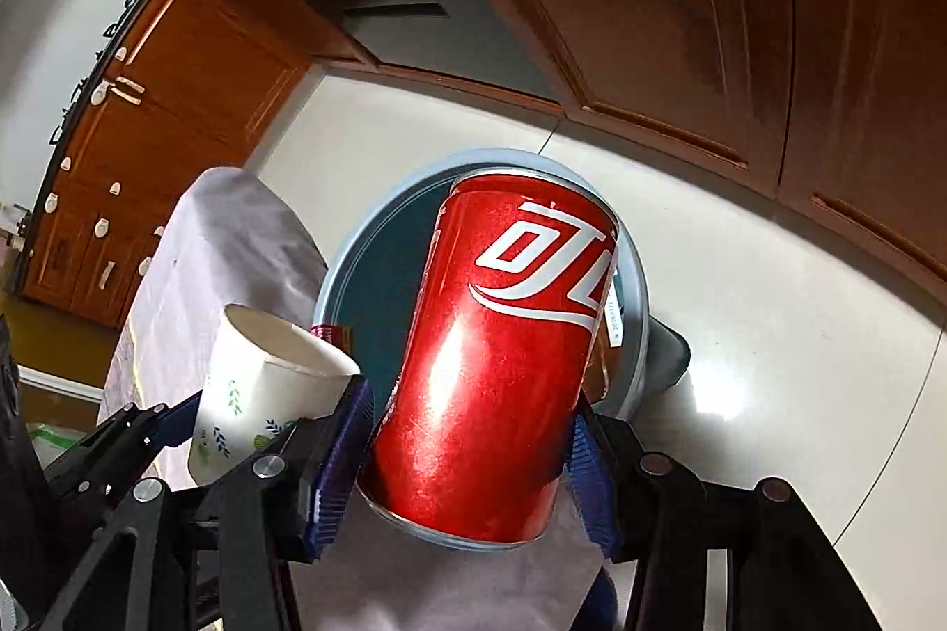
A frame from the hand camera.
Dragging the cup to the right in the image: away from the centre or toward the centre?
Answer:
toward the centre
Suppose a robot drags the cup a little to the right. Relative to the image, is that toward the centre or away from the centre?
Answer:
toward the centre
